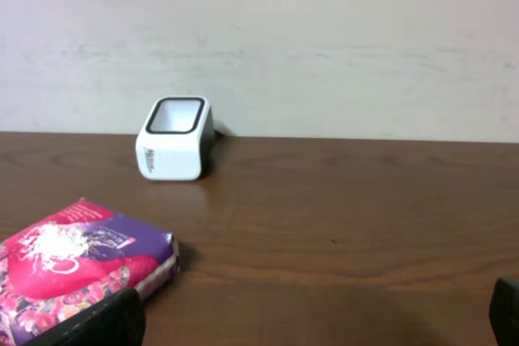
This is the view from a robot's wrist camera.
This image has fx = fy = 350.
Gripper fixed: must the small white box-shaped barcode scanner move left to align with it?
no

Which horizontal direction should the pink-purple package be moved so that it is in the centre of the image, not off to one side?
right

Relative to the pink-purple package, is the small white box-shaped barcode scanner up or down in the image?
up

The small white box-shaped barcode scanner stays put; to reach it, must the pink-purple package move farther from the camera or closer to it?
farther

